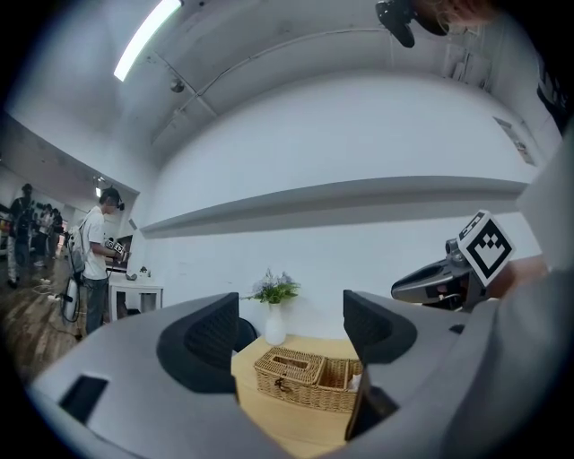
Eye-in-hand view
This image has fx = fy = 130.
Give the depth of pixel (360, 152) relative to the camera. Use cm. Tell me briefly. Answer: I'd estimate 58.2 cm.
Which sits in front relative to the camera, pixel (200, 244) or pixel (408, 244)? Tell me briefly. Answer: It looks like pixel (408, 244) is nearer.
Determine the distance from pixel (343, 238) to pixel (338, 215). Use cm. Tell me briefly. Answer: I'd say 13.0 cm.
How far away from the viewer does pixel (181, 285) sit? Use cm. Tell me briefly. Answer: Somewhere near 100.1 cm.
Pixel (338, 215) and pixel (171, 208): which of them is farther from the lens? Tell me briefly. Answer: Farther: pixel (171, 208)
